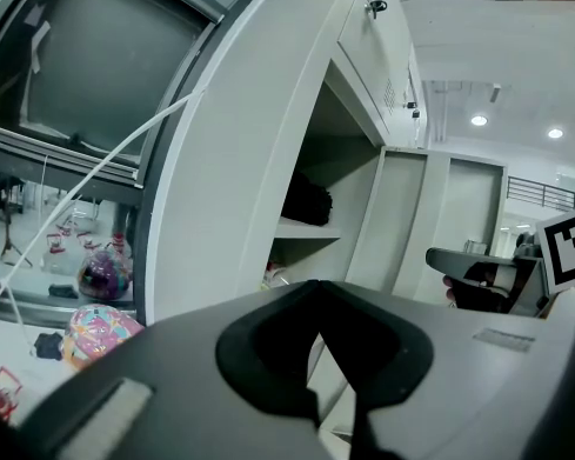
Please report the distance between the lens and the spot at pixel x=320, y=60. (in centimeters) 12.8 cm
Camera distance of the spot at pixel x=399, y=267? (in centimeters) 29.3 cm
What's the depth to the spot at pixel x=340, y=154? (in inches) 16.0 in
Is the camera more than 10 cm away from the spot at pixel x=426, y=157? yep
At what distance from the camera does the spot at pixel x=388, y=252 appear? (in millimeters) 310 mm
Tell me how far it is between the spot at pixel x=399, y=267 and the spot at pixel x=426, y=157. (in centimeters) 22.1 cm
